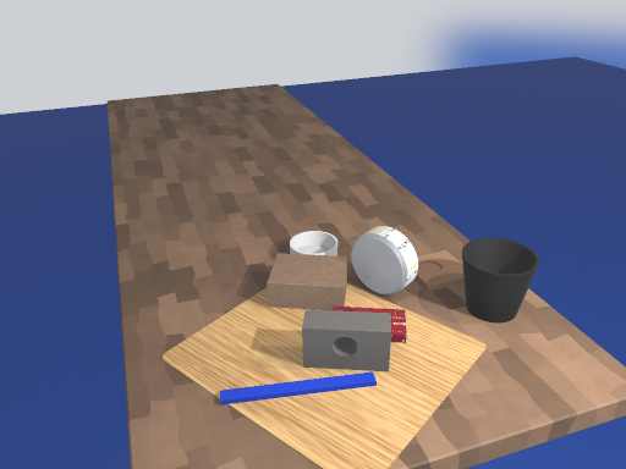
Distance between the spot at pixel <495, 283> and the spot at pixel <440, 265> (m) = 0.14 meters
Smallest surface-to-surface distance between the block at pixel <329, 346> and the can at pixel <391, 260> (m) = 0.09 meters
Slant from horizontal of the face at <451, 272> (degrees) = 1 degree
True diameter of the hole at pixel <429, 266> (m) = 0.03 meters
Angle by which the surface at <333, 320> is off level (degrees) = 0 degrees
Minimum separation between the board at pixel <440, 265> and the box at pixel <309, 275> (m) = 0.09 meters
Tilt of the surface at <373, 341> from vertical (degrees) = 0 degrees
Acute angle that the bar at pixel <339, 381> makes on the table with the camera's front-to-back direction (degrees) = 82 degrees
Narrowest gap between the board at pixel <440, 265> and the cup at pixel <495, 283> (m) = 0.03 meters
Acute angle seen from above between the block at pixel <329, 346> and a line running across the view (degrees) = 5 degrees
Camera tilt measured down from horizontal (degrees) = 29 degrees
